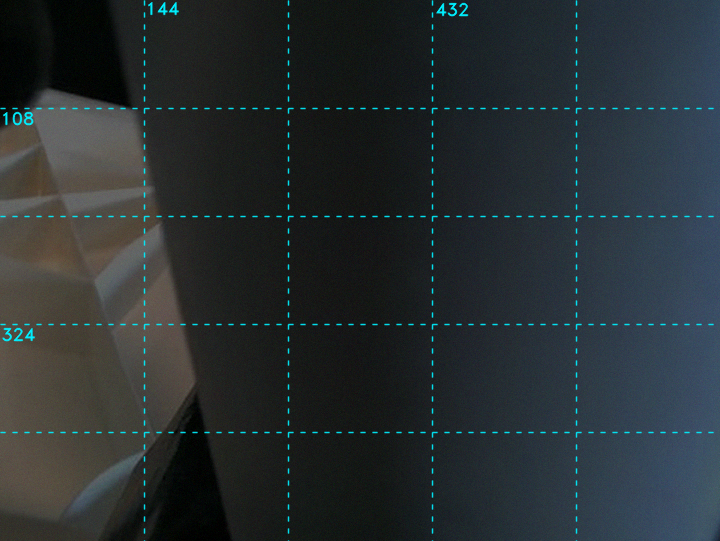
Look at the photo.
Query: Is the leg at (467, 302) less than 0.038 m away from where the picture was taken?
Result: Nope.
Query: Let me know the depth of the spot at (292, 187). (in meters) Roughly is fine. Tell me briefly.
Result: Depth: 0.05 m.
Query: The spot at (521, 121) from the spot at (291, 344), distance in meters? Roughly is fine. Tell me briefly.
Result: About 0.03 m, straight-line.
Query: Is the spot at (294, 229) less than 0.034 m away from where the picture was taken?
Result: Nope.
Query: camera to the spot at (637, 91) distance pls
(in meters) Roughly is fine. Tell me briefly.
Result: Around 0.04 m.
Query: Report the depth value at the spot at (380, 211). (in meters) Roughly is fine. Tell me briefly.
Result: It's 0.05 m away.
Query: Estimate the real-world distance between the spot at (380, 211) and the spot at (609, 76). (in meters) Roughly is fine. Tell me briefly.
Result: Just about 0.02 m.
